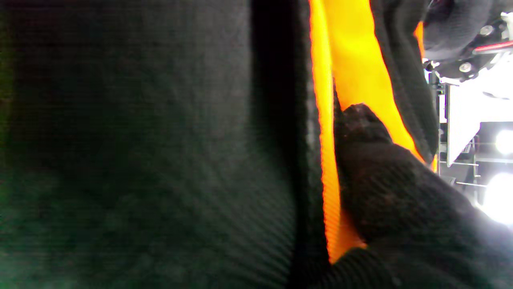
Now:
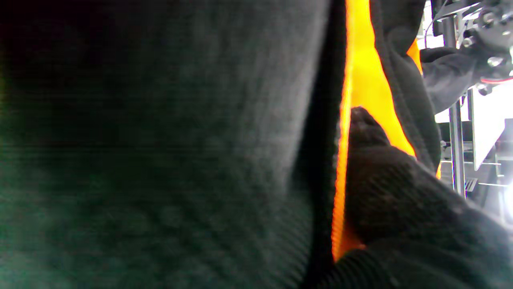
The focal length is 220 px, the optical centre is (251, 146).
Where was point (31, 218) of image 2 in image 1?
out of view
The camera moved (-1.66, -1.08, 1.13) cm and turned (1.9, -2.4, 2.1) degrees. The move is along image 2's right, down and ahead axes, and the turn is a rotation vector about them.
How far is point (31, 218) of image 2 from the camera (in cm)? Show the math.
Same point in image 1: out of view, so can't triangulate
Depth by eye ≈ 4.6 cm
